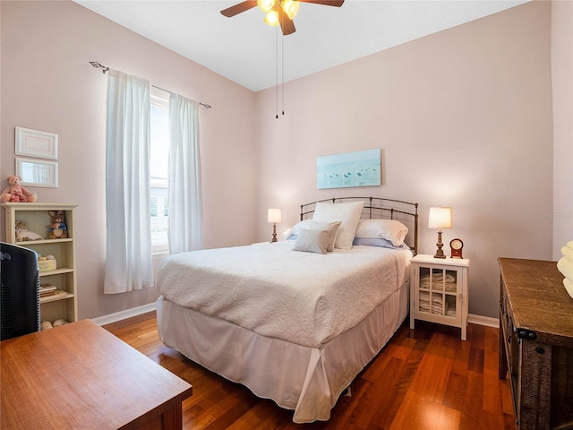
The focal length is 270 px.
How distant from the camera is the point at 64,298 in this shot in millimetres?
2318

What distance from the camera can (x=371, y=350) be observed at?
1.90m

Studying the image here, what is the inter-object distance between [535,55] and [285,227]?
3233 mm

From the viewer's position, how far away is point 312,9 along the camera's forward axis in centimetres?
258

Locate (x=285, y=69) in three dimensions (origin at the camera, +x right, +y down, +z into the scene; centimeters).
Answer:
(-2, -196, 370)

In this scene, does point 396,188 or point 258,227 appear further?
point 258,227

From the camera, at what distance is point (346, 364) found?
5.18ft

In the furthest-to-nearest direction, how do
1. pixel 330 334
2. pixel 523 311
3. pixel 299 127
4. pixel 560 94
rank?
pixel 299 127 > pixel 560 94 > pixel 330 334 > pixel 523 311

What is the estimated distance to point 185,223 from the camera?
333 cm

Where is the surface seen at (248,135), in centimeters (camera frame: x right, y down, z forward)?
(-60, -126, 436)

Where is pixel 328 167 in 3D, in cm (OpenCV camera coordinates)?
(55, -62, 361)

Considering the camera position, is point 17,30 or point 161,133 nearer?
point 17,30

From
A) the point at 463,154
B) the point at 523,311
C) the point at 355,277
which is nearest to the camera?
the point at 523,311

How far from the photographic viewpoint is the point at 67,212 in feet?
7.84

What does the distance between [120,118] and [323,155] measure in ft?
7.73

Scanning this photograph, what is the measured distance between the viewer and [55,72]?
2.41 m

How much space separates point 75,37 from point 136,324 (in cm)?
276

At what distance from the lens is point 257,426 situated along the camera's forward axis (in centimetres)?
142

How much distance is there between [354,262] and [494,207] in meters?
1.67

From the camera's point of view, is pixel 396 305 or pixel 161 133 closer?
pixel 396 305

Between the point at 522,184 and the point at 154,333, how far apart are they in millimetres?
3603

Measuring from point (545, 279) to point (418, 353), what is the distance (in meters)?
1.26

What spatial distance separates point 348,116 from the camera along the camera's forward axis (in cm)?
348
